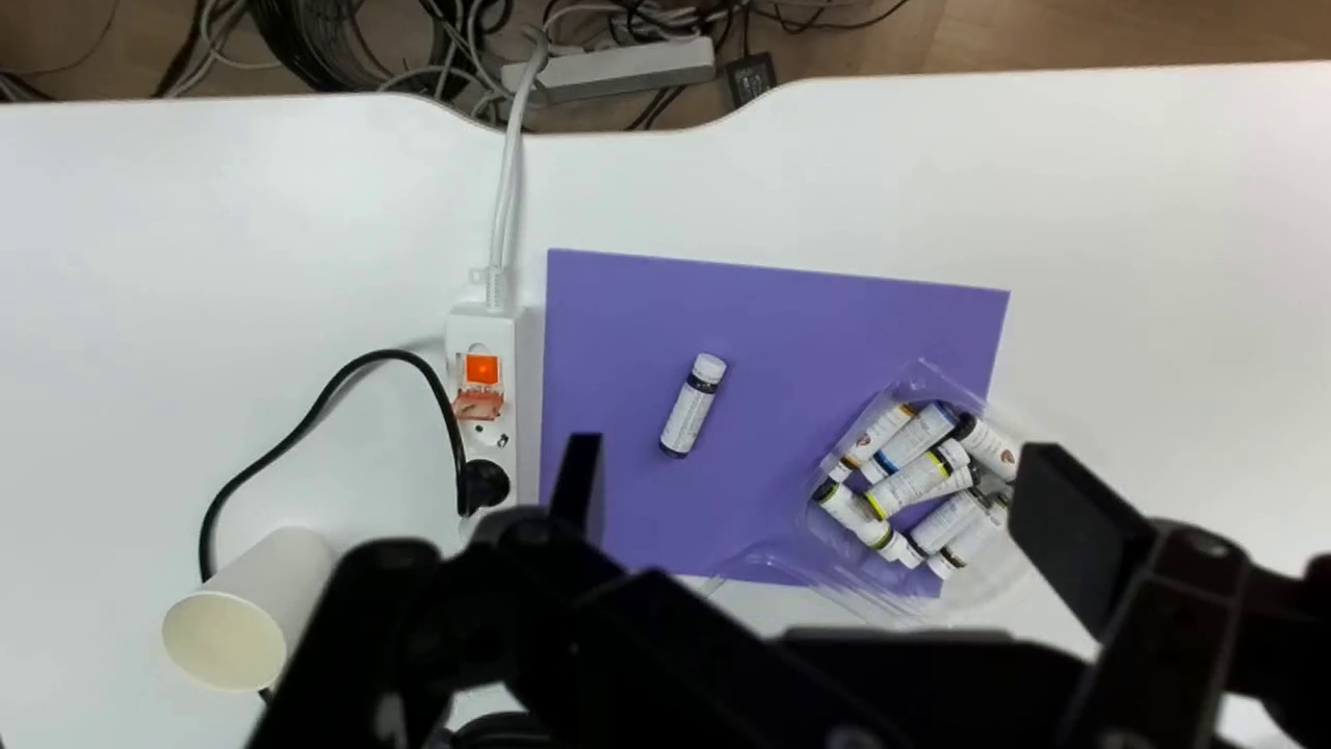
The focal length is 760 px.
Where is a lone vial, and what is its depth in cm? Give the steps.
Pixel: (692, 407)
Edge pixels: (671, 453), (715, 356)
Apparent size = sqrt((715 - 671)**2 + (453 - 356)**2) = 107 px
Actual size ~ 7.9 cm
Depth = focal length * actual size / apparent size = 760 * 7.9 / 107 = 56.1 cm
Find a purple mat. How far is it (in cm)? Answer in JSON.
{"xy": [768, 312], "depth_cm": 54.2}
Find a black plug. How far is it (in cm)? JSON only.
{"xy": [485, 484], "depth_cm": 53.8}
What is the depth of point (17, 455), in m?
0.603
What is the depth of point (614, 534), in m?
0.606
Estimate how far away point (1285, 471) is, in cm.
56.8
